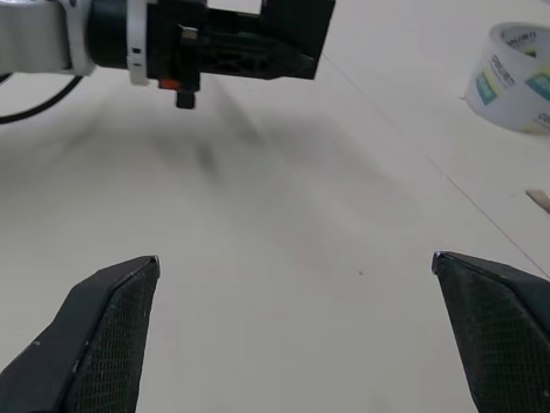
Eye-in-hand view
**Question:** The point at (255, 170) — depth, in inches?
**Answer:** 13.1

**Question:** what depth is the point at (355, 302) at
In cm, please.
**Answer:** 25.8

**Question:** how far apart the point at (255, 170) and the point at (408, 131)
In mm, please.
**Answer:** 145

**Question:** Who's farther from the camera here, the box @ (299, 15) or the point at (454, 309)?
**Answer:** box @ (299, 15)

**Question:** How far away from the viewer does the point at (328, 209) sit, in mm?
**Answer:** 313

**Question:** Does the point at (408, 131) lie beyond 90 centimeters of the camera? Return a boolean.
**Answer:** False

